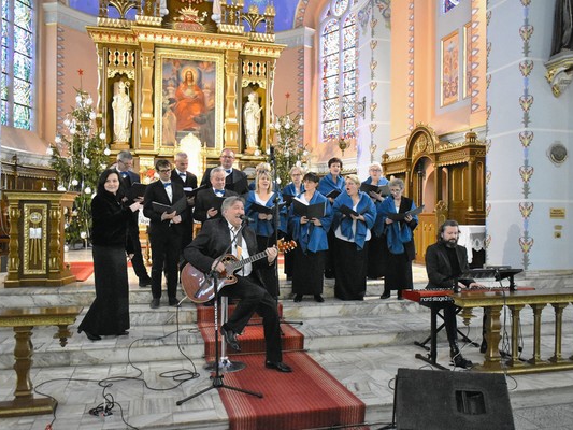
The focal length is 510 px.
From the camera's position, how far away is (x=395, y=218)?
6.58 meters

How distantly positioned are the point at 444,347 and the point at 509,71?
5.40 metres

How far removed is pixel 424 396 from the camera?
10.0ft

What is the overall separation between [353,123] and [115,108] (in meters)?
7.96

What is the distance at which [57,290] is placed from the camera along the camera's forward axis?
6015 millimetres

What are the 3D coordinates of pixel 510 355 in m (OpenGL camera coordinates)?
(2.27, -1.42, -5.16)

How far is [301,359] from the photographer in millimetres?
5079

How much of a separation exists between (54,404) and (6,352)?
1459 millimetres

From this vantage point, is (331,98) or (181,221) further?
(331,98)

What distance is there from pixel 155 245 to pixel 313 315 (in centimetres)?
211

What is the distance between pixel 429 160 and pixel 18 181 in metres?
10.8

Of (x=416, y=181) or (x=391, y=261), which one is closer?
(x=391, y=261)

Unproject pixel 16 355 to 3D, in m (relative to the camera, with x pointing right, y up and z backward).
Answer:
(-2.01, -1.05, -3.78)

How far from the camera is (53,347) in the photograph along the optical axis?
495 cm

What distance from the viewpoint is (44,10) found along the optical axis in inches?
617

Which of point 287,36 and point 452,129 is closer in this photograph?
point 452,129

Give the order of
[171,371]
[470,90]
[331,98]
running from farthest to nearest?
1. [331,98]
2. [470,90]
3. [171,371]

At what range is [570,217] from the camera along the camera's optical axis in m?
8.59

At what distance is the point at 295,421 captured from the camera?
374 centimetres

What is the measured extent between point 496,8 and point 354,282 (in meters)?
5.91

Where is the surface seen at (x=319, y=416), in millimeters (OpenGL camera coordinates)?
(248, -1501, -3782)

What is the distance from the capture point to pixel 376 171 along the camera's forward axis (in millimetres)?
7027

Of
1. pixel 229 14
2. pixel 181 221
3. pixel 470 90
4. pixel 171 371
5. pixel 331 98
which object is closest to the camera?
pixel 171 371
